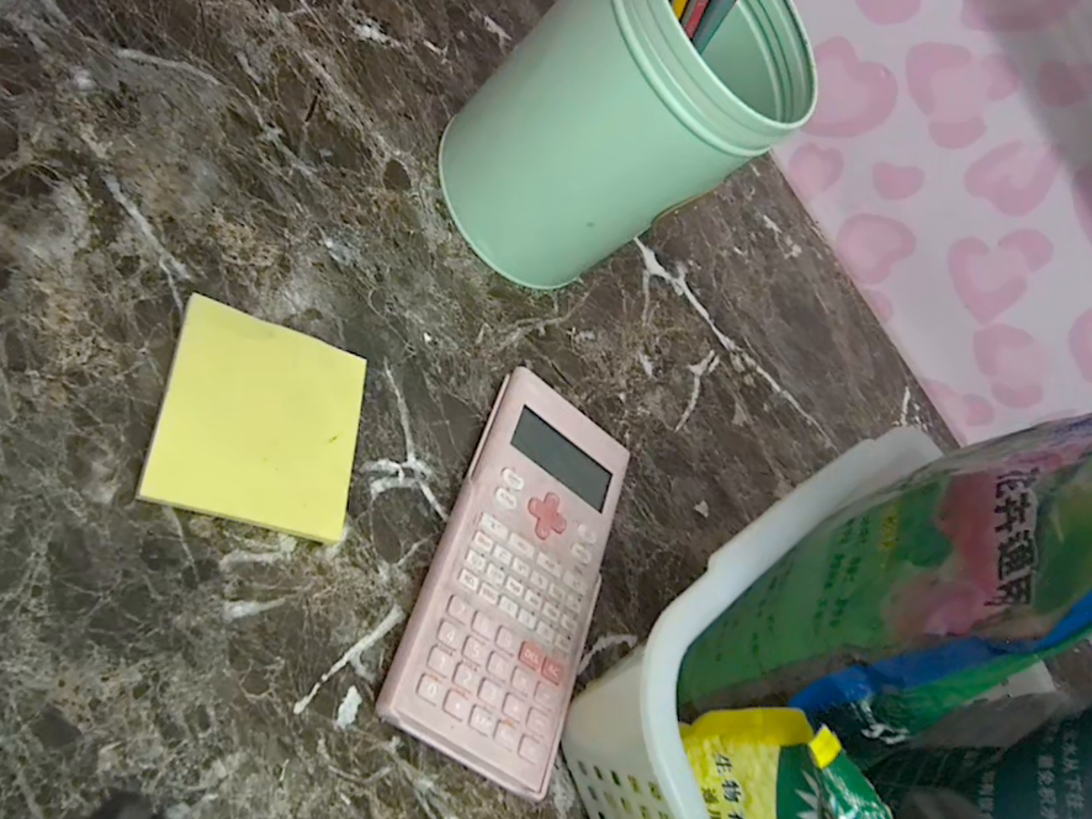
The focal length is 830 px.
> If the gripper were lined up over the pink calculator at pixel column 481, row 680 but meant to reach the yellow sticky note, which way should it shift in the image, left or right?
Left.
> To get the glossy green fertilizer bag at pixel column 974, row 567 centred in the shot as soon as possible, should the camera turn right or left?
Right.
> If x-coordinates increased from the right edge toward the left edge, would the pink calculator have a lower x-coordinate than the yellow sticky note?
Yes.
